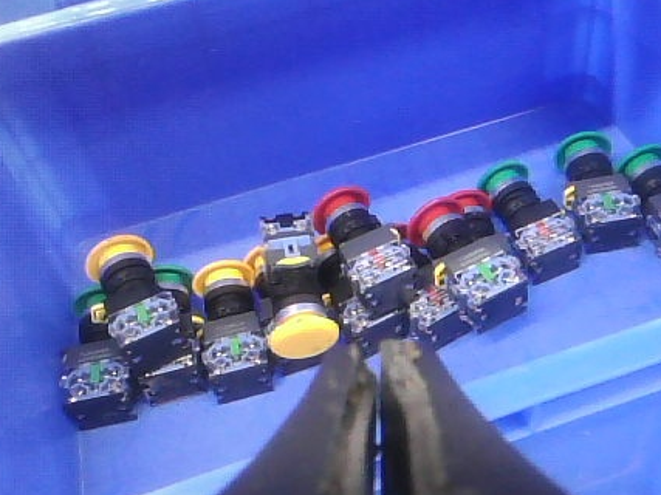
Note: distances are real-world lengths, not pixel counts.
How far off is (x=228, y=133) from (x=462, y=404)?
0.432 meters

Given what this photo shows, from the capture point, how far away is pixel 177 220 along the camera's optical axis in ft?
1.783

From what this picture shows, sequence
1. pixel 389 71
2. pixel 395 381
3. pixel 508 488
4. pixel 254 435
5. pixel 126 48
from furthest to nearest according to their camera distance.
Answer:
pixel 389 71
pixel 126 48
pixel 254 435
pixel 395 381
pixel 508 488

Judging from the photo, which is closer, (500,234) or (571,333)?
(571,333)

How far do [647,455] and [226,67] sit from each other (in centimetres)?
32.4

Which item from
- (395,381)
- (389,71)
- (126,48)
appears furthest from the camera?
(389,71)

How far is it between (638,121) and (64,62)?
37.0 centimetres

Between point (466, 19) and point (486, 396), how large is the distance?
12.96 inches

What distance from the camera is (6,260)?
0.415 meters

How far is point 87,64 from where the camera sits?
17.84 inches

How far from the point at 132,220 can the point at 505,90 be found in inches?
11.16

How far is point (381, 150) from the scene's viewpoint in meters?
0.556

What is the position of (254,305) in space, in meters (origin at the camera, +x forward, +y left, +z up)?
(0.458, 0.045, -0.035)

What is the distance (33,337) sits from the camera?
1.359 feet

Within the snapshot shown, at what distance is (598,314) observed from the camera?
437 mm

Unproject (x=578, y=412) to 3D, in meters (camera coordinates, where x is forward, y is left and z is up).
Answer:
(0.256, -0.084, -0.056)

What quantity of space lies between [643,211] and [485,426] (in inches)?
16.00

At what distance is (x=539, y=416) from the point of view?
0.828 ft

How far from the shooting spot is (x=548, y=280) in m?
0.459

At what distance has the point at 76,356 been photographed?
1.431 ft

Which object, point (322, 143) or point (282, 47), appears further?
point (322, 143)

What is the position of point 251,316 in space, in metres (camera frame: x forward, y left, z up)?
(0.442, 0.045, -0.040)

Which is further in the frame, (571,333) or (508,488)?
(571,333)
